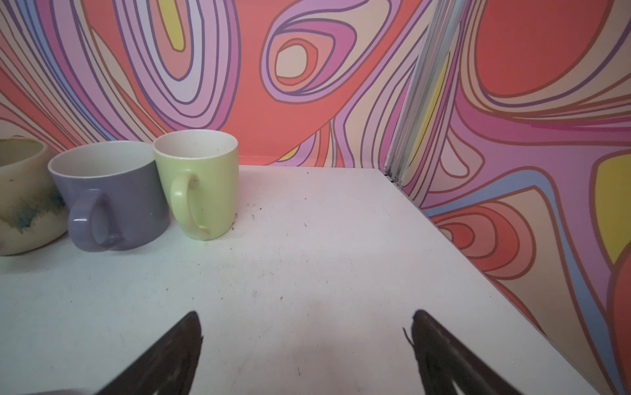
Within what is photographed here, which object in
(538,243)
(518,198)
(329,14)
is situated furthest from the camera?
(329,14)

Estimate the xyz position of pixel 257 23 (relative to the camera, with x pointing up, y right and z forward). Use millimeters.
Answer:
(272, -79, 371)

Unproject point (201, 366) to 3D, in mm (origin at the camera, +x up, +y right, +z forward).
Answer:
(-115, -75, 161)

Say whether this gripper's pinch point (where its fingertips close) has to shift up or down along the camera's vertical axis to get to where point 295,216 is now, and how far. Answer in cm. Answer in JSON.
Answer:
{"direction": "up", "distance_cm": 2.5}

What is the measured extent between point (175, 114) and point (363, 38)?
1.215 ft

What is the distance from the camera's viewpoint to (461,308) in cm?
22.4

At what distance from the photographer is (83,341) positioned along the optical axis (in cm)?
16.5

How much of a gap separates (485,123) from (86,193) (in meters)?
0.484

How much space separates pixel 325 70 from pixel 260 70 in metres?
0.120

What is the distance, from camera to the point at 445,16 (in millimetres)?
377

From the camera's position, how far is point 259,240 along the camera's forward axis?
27.1 cm

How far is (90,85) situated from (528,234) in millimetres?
680

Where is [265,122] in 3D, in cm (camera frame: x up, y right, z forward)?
(13.9, -8.0, 44.5)

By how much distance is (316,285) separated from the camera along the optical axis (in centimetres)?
22.7

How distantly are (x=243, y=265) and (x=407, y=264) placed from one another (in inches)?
7.54

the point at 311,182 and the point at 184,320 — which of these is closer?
the point at 184,320

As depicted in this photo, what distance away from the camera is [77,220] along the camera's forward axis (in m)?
0.179

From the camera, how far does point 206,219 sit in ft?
0.802

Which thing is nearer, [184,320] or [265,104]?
[184,320]

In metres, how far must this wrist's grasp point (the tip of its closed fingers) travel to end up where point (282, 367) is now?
0.100

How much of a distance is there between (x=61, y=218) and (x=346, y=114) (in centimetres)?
45.2

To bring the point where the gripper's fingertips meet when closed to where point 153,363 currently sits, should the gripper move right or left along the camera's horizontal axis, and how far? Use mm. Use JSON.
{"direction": "left", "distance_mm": 46}

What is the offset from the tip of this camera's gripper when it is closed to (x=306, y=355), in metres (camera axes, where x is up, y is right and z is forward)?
(-0.066, 0.001, 0.079)

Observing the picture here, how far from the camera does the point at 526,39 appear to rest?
0.269 m

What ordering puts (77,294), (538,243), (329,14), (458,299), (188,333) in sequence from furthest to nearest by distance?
(329,14) → (538,243) → (458,299) → (77,294) → (188,333)

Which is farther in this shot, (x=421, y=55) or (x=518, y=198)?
(x=421, y=55)

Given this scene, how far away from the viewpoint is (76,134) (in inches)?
15.75
